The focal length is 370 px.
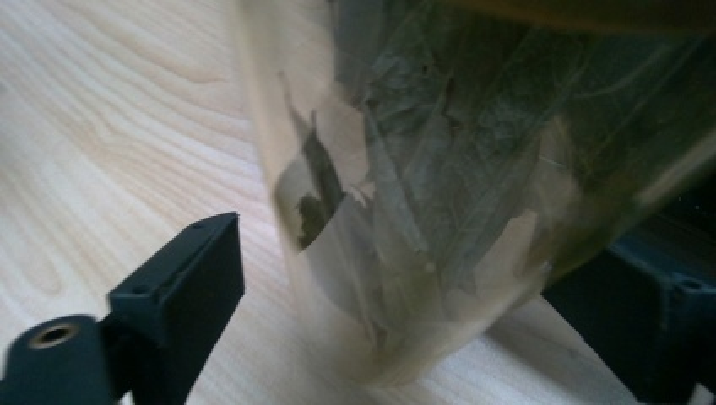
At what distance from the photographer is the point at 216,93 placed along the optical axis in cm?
21.6

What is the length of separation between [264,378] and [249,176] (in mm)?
95

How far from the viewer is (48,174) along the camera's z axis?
0.179 meters

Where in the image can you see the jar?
(439,210)

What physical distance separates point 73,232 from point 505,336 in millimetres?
194

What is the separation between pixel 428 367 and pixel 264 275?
0.076 metres

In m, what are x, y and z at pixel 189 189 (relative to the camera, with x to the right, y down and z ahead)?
(-0.082, -0.006, 0.179)

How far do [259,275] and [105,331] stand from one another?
0.318 feet

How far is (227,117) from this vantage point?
207 millimetres

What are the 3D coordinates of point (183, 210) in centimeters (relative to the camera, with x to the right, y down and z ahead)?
(-8.2, 0.4, 17.3)

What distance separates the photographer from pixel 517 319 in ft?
0.508

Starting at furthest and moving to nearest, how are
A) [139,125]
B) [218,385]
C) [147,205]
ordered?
[139,125] → [147,205] → [218,385]

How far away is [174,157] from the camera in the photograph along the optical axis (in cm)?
18.9

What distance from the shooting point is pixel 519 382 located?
141 mm

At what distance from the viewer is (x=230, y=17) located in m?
0.259

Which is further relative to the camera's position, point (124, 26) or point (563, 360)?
point (124, 26)

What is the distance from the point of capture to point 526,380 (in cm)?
14.2

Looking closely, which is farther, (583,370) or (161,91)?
(161,91)
